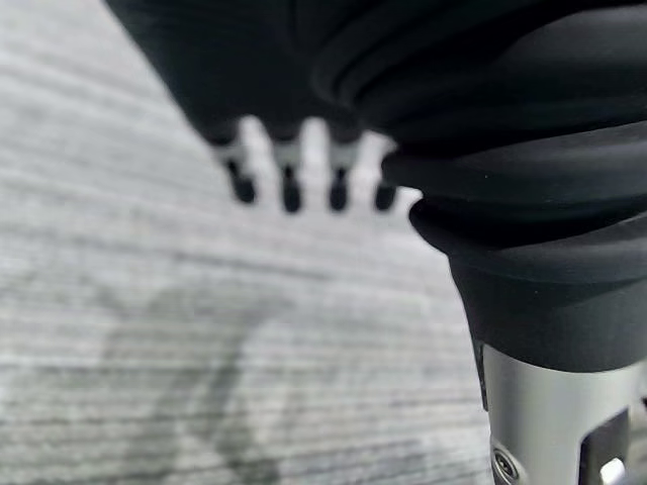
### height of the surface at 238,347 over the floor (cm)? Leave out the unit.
0.0

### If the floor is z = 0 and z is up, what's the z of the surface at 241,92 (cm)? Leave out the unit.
19.5

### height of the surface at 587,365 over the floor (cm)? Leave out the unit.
21.3

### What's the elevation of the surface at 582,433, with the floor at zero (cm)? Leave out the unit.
19.9

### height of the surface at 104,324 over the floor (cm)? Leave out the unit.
0.0

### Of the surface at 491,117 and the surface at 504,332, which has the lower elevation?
surface at 504,332

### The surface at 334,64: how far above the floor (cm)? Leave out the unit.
22.1

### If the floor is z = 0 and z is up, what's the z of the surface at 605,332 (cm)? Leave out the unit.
22.1

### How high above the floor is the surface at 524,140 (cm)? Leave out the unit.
23.6

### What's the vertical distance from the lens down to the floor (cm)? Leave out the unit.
25.4

